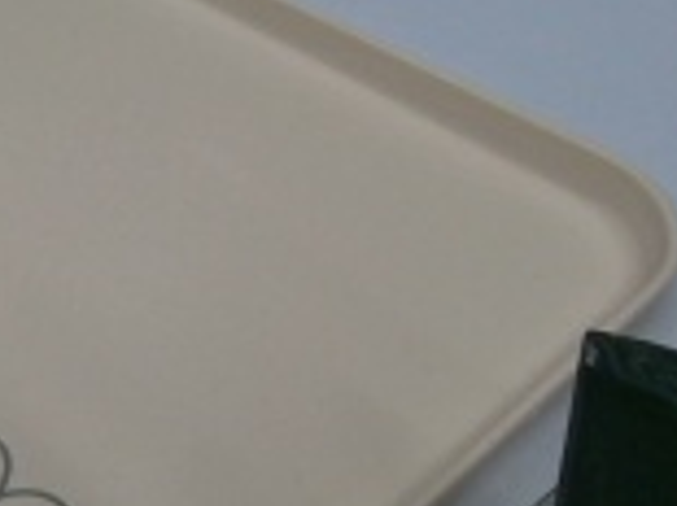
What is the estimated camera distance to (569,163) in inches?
10.17

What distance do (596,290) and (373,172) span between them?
6.3 centimetres

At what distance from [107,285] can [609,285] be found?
0.116 meters

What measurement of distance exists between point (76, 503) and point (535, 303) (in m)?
0.113

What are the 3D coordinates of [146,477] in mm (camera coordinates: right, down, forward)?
(-39, 45, 186)

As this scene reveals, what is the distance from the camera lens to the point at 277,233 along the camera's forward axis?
0.241 metres

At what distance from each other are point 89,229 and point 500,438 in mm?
112

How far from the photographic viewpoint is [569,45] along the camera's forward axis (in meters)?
0.316

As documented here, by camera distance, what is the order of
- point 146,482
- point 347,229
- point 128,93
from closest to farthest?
1. point 146,482
2. point 347,229
3. point 128,93

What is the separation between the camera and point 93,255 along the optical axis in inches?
9.08

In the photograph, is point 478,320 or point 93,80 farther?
point 93,80

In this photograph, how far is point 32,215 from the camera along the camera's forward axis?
239 mm

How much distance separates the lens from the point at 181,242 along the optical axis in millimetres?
236

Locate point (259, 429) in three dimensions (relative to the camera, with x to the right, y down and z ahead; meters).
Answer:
(-0.017, 0.037, 0.197)

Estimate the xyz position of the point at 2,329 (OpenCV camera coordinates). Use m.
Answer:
(-0.078, 0.018, 0.210)

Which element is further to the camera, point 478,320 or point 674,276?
point 674,276

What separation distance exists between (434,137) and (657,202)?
0.193ft

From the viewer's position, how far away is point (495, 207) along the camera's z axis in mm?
253

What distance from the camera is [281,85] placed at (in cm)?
28.7

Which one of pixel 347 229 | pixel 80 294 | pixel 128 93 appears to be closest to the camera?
pixel 80 294

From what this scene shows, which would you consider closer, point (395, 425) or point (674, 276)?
point (395, 425)

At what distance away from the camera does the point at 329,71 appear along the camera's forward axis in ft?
0.957

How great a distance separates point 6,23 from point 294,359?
6.65 inches
